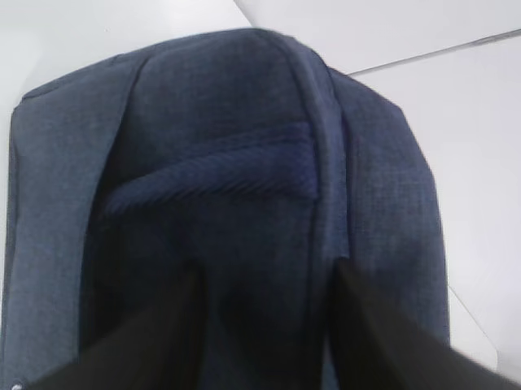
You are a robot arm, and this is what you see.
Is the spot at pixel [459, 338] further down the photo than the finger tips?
Yes.
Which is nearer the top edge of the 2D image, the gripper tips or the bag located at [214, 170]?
The bag located at [214, 170].
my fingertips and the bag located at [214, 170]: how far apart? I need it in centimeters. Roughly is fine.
4cm.
